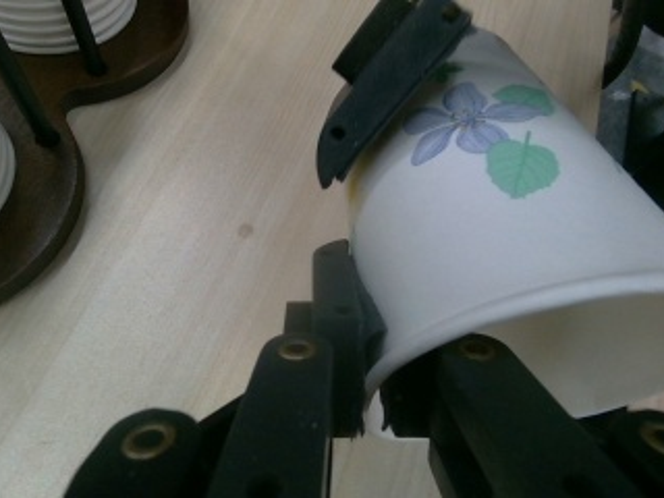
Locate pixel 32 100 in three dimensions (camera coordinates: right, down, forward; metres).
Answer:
(-0.101, -0.050, 0.147)

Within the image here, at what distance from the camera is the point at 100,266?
0.17 metres

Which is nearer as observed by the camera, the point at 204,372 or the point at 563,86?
the point at 204,372

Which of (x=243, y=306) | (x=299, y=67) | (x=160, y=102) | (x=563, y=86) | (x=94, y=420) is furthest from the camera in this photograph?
(x=563, y=86)

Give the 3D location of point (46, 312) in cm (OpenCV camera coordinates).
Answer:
(-10.2, 2.3, 15.6)

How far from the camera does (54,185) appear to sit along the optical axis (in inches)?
6.34

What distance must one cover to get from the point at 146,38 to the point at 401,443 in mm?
198

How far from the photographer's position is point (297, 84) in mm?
217

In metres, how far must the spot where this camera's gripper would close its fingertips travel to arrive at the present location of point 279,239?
0.08

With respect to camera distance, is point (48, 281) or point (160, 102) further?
point (160, 102)

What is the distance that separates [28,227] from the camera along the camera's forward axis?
0.504 ft

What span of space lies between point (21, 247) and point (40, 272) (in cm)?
1.2

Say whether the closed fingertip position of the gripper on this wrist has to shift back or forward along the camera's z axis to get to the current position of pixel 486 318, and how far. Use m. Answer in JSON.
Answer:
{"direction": "back", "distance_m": 0.058}

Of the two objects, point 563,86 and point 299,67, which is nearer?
point 299,67

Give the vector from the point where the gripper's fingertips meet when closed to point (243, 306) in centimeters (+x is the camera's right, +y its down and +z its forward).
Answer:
(-4.0, 1.5, 6.0)

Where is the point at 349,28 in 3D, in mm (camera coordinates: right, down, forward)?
(9, -117, 239)

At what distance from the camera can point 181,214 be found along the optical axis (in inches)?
7.10

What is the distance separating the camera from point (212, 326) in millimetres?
168

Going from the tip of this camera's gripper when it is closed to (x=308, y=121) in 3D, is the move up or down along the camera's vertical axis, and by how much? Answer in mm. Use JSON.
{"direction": "up", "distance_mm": 67}

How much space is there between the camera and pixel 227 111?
0.665ft

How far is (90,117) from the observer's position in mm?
186

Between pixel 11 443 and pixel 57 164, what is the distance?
0.317 feet

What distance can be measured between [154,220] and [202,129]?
0.05 m

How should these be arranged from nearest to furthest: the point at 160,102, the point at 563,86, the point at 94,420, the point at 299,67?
the point at 94,420, the point at 160,102, the point at 299,67, the point at 563,86

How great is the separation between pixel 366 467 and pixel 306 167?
0.409 feet

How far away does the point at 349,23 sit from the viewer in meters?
0.24

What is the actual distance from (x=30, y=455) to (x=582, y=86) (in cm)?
31.6
